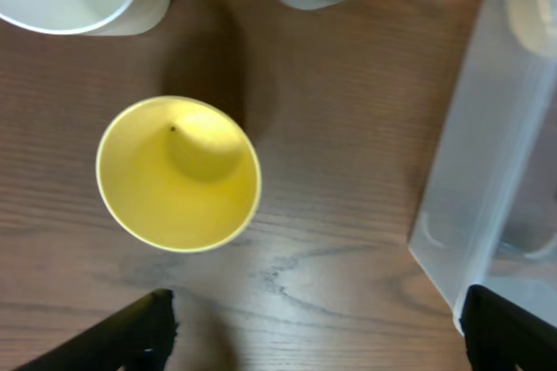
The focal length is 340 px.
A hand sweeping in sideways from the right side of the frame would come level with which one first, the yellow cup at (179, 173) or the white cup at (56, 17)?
the yellow cup
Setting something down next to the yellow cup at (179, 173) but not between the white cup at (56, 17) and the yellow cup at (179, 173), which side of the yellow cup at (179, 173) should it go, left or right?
right
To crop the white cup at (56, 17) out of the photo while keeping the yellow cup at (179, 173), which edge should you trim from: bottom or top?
top
